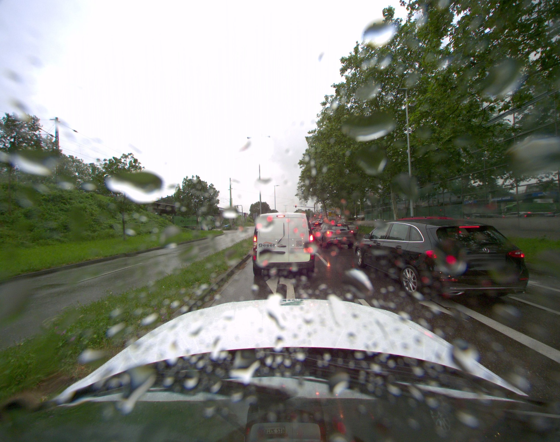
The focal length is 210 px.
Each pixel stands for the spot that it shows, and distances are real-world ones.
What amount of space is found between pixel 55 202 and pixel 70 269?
1781 cm

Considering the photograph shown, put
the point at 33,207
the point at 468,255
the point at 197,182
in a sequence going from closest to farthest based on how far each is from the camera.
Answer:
the point at 468,255
the point at 33,207
the point at 197,182

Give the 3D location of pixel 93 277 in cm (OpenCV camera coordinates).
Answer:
(-645, 192, 710)

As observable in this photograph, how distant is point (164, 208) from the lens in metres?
48.6

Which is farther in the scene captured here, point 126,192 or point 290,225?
point 126,192

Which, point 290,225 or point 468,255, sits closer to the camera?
point 468,255

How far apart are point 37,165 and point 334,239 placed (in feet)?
74.9

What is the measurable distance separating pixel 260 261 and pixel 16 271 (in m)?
9.59

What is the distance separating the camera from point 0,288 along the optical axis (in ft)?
23.5

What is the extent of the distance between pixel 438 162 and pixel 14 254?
84.1 ft

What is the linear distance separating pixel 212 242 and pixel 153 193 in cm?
715

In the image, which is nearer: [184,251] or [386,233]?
[386,233]

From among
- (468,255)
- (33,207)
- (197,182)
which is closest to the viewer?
(468,255)

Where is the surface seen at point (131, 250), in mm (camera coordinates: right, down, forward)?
(-9714, 1910, 13394)

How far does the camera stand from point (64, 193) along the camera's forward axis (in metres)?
21.6

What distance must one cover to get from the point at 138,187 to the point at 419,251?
18874 millimetres

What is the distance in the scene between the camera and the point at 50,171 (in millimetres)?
56626

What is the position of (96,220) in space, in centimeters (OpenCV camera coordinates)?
(-1917, 10, 2138)

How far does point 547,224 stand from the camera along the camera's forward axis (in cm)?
1478

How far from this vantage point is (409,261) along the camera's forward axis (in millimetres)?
4113

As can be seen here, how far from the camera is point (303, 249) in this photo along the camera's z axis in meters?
5.59

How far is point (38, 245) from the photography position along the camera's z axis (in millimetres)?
13436

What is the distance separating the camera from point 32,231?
49.1 feet
